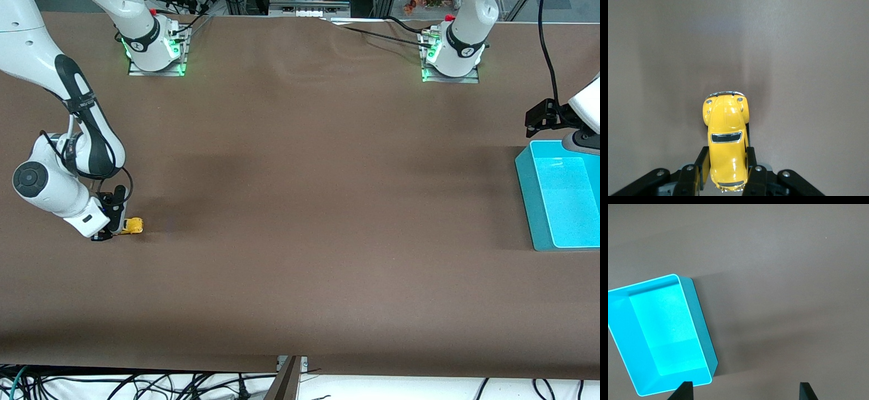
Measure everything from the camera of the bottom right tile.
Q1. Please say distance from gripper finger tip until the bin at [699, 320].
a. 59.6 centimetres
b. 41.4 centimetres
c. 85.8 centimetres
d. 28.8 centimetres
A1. b

